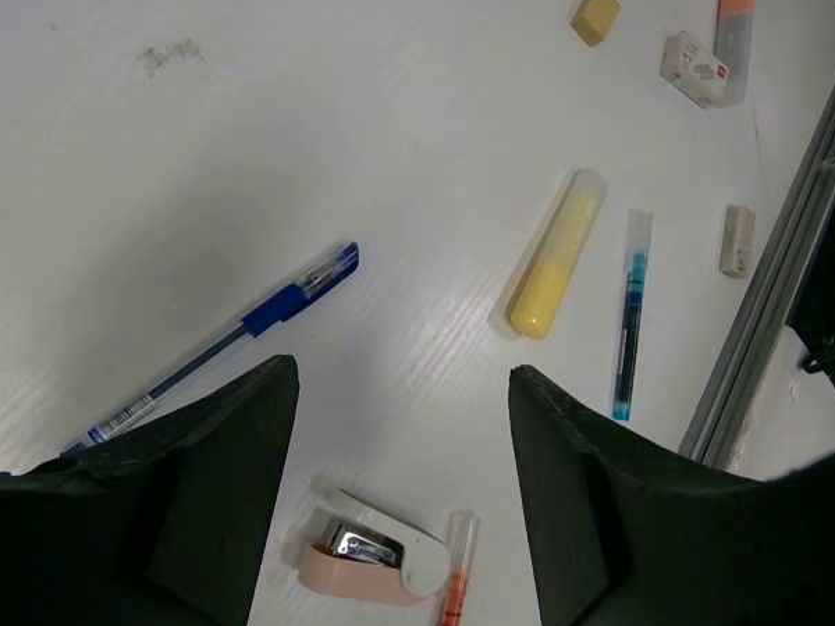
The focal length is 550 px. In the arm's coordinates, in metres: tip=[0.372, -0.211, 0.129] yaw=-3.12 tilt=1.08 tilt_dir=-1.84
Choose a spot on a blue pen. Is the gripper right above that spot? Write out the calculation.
Blue pen: pixel (343, 263)
Where the gripper would land: (286, 376)
Offset right in the picture ≈ 0.022 m
Offset up in the picture ≈ 0.055 m
Picture right, in the arm's axes = (cos(yaw), sin(yaw)) = (cos(-3.12), sin(-3.12)) = (-1.000, -0.022)
Picture up, in the arm's axes = (-sin(yaw), cos(yaw)) = (0.022, -1.000)
Move = offset right × picture right + offset up × picture up = 0.022 × (-1.000, -0.022) + 0.055 × (0.022, -1.000) = (-0.021, -0.055) m
Goal = tip + move = (0.372, -0.211) + (-0.021, -0.055) = (0.351, -0.266) m
Distance to move = √((-0.021)² + (-0.055)²) = 0.059 m
Lined up (within 0.02 m)? 0.059 ≥ 0.02, so no
